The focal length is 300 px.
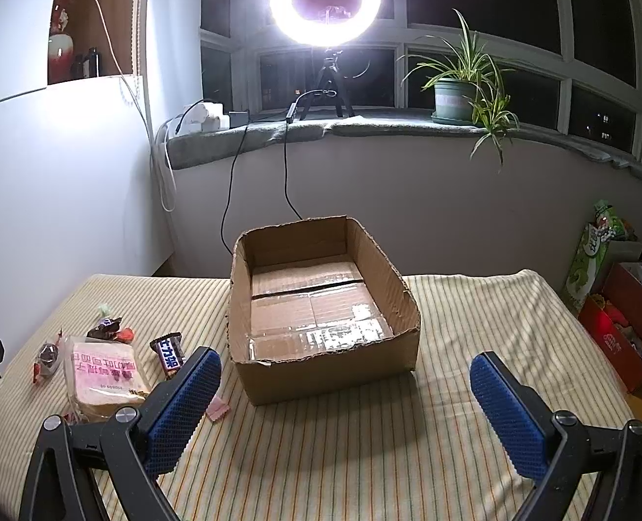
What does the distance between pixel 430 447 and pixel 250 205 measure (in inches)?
24.76

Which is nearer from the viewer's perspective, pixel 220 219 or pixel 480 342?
pixel 480 342

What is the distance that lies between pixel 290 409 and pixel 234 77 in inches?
54.27

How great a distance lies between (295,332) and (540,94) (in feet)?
5.129

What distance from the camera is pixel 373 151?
61.1cm

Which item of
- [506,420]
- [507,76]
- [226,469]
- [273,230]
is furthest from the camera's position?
[507,76]

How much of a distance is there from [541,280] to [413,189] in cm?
35.7

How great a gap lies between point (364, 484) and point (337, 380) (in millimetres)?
93

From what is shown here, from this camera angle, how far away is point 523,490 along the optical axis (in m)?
0.140

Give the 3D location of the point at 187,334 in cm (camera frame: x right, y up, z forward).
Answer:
(-16.5, -8.9, 33.8)

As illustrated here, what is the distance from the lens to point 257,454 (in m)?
0.206

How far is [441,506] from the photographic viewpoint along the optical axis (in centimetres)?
15.0

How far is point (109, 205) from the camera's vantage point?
54.5 cm

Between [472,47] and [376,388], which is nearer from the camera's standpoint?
[376,388]

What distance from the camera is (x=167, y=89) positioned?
0.672 metres

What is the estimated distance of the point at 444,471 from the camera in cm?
17.5

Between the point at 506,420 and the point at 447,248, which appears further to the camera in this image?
the point at 447,248

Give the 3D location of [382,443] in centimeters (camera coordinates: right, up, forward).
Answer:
(4.7, -14.7, 20.7)

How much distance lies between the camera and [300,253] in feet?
1.497

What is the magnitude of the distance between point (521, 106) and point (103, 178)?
1630 mm

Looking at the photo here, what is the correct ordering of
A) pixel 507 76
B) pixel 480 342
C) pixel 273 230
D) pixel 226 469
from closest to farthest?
pixel 226 469, pixel 480 342, pixel 273 230, pixel 507 76

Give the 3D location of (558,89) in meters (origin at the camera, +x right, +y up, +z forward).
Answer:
(1.159, 0.872, 0.967)

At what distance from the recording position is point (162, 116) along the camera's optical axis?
2.215 ft
